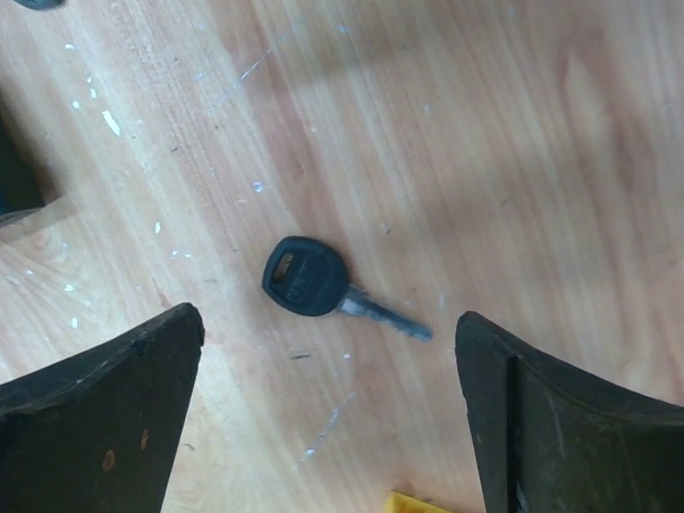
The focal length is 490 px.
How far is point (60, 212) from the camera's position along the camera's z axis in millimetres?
177

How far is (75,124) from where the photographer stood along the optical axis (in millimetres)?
167

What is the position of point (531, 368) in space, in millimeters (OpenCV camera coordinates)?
(36, 21, 93)

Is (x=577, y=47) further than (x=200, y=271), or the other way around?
(x=200, y=271)

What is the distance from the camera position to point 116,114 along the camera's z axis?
0.165m

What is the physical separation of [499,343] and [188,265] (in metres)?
0.116

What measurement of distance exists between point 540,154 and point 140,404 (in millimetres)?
134

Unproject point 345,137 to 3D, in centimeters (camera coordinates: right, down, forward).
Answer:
(0.1, -3.9, 15.9)

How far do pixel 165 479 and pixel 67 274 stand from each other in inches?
3.90

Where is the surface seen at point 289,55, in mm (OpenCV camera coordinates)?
(-16, -64, 154)

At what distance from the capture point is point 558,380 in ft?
0.285

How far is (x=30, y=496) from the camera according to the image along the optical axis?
7.1 cm

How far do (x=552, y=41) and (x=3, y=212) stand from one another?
0.177 meters

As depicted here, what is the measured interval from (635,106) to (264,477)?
0.628 feet

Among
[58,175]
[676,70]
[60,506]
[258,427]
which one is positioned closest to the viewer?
[60,506]

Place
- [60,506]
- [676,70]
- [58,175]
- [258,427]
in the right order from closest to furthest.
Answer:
1. [60,506]
2. [676,70]
3. [58,175]
4. [258,427]

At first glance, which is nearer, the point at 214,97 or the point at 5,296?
the point at 214,97

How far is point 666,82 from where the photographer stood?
0.145 metres

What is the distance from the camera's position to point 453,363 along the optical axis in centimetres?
17.8

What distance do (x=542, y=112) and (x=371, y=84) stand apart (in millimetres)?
54

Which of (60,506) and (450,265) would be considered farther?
(450,265)

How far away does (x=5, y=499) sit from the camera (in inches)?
2.59

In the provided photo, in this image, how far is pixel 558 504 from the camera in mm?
75
